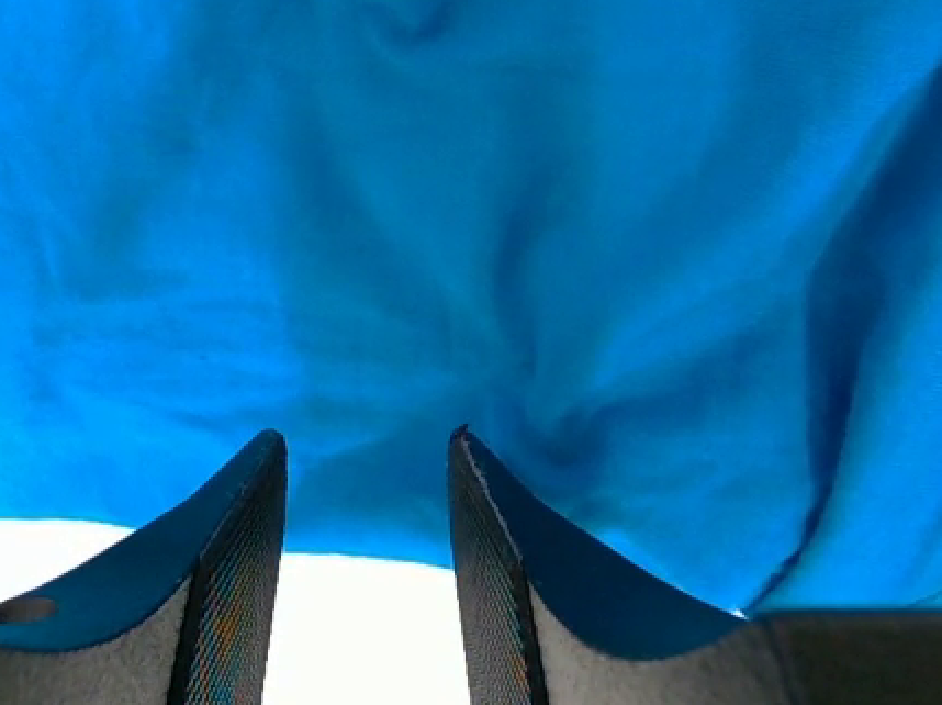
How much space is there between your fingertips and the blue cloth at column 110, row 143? 2.9 inches
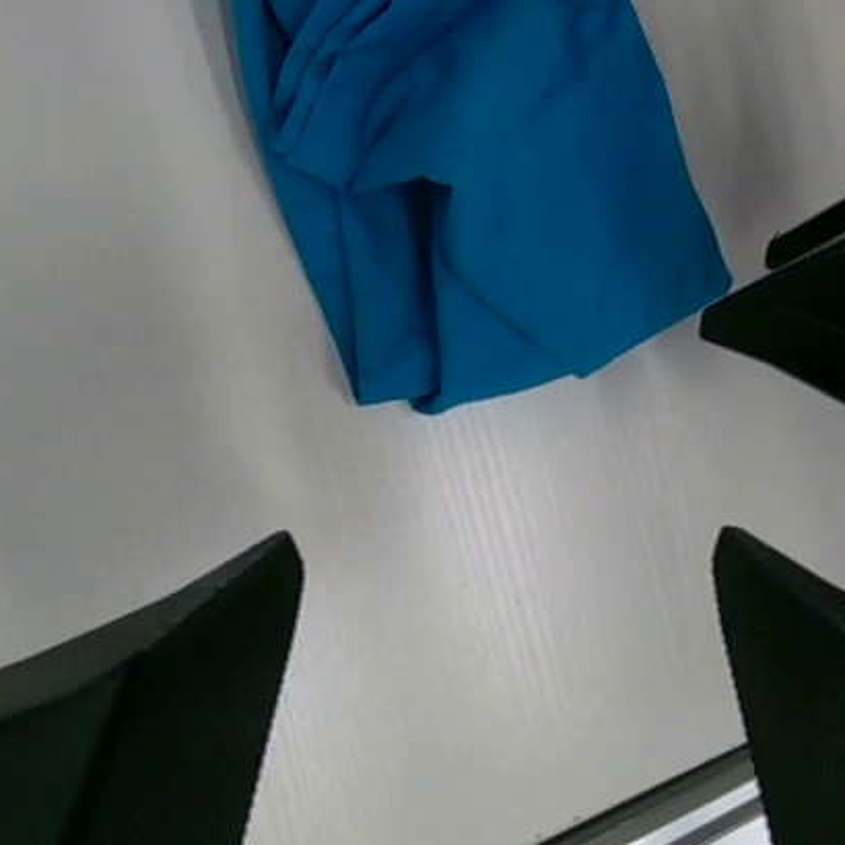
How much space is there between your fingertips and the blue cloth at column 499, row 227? 6.3 inches
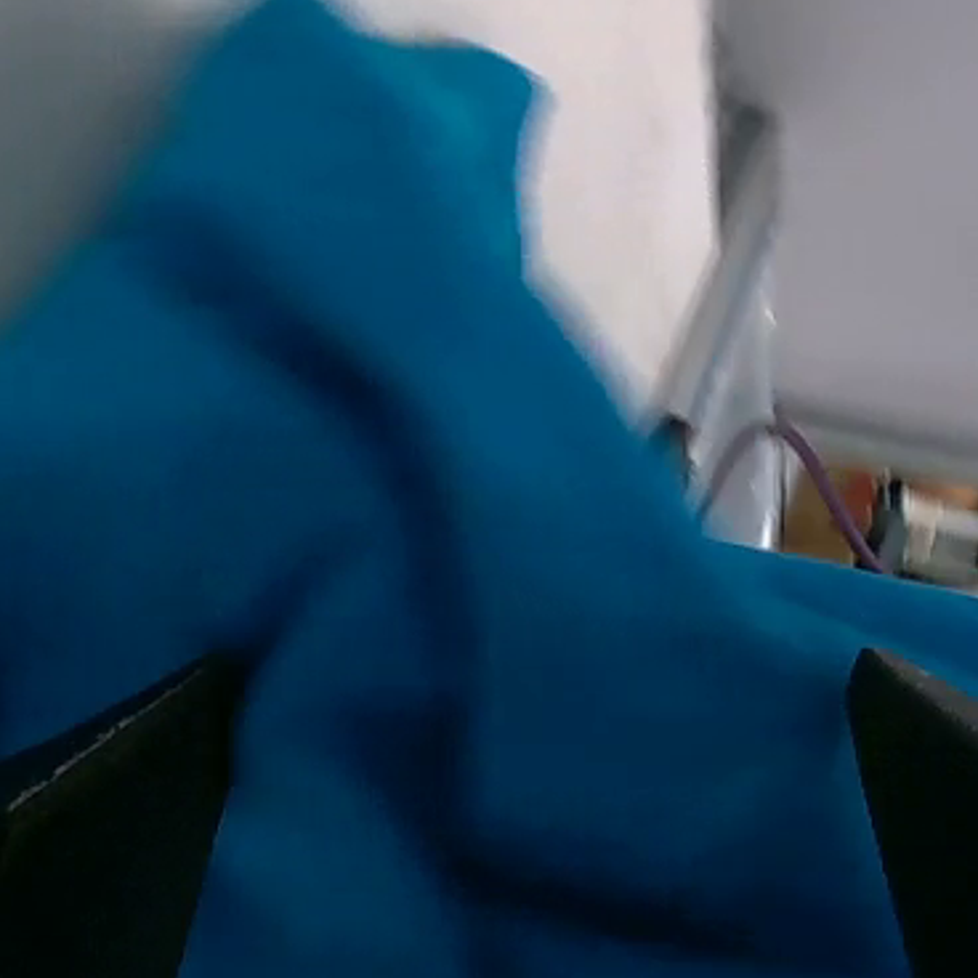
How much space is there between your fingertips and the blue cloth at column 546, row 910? 1.4 inches
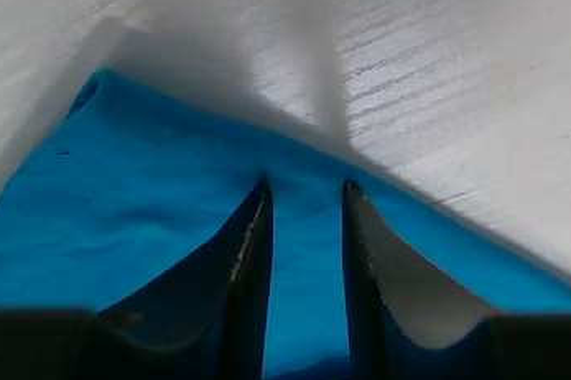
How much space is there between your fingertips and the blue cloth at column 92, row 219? 1.9 inches
